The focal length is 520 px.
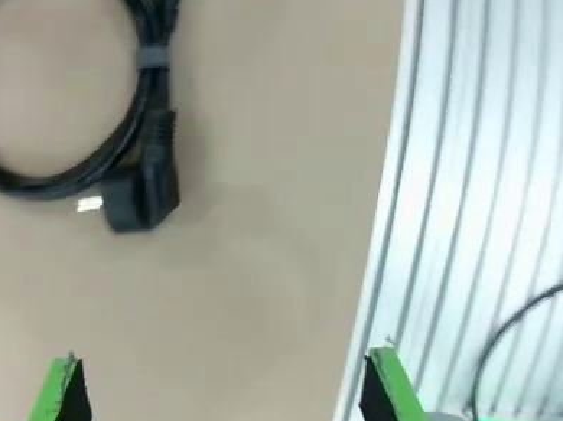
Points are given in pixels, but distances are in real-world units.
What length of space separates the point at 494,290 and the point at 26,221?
39.3cm

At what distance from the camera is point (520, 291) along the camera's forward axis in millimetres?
454

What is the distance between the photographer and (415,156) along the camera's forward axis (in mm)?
433

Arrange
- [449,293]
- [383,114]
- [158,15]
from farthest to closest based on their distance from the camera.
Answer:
[449,293], [383,114], [158,15]

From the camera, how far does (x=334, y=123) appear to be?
11.23 inches

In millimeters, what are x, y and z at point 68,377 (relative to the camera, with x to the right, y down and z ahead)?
(-53, 42, 120)

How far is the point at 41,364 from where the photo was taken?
12.13 inches

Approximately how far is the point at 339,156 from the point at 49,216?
0.174 m

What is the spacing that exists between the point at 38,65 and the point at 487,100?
13.89 inches

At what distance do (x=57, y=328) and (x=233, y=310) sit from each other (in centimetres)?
11.4

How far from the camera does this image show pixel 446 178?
0.436m

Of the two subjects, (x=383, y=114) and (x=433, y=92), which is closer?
(x=383, y=114)

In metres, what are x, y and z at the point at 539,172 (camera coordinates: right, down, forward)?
(0.234, -0.036, 0.436)

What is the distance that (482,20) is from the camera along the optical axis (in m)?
0.414

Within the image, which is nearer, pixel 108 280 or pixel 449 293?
pixel 108 280

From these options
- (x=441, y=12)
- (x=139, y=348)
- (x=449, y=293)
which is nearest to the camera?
(x=139, y=348)

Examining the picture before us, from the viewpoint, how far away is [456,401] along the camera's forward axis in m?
0.472

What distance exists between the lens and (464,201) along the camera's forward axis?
44.0 cm

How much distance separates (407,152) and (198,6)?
22.8 centimetres

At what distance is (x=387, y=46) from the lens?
0.279m

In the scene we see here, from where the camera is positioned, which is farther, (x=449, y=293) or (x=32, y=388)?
(x=449, y=293)

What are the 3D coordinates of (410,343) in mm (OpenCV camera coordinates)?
(120, 121, 462)

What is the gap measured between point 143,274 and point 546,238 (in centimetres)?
36.0
